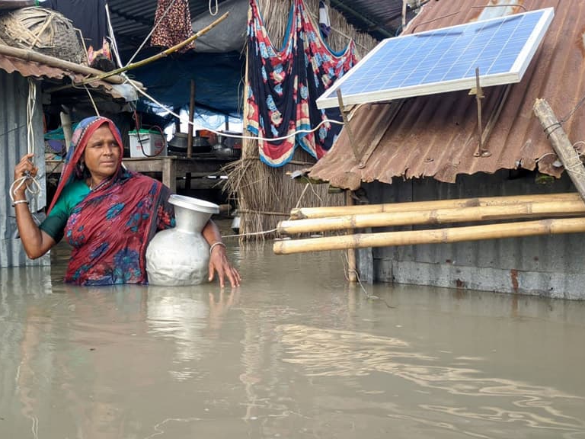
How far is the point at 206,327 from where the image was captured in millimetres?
3545

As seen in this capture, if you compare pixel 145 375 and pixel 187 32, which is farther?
pixel 187 32

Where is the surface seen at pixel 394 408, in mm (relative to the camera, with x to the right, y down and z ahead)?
(368, 684, 2311)

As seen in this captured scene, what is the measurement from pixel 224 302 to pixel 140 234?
3.77 feet

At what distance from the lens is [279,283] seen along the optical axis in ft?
17.3

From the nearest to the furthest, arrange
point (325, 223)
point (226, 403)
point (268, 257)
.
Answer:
1. point (226, 403)
2. point (325, 223)
3. point (268, 257)

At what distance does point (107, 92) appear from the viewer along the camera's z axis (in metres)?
6.00

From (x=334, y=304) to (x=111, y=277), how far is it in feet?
6.16

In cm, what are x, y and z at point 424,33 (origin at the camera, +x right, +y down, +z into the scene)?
(113, -159, 549)

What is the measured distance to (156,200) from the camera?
5150 millimetres

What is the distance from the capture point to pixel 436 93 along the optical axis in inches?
178

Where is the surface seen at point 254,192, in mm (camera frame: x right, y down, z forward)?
(-526, -376, 8750)

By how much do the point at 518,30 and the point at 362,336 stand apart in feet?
8.81

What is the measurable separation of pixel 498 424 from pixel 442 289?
281 centimetres

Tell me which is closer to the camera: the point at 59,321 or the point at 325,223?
the point at 59,321

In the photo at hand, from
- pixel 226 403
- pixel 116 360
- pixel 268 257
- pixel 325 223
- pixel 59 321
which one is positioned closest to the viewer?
pixel 226 403

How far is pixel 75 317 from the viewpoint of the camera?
3.77 metres

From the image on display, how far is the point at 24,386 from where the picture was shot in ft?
8.09

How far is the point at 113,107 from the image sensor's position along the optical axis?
8019 millimetres

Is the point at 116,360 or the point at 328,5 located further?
the point at 328,5

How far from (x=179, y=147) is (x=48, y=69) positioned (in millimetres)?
5892

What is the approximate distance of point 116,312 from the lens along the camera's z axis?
390cm

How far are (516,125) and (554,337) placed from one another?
1.66 meters
